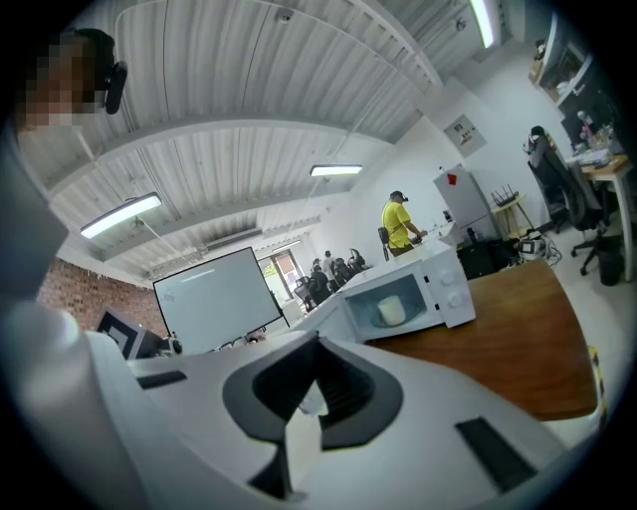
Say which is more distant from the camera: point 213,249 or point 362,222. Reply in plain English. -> Point 362,222, I'd say.
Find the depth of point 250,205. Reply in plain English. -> Maybe 8.7 feet.
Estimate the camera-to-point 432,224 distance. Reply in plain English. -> It's 8.4 feet away.
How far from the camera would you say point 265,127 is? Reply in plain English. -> I'd estimate 4.8 feet.
